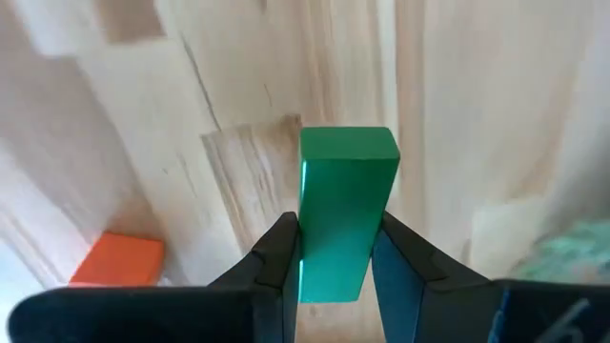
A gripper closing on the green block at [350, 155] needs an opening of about two centimetres.
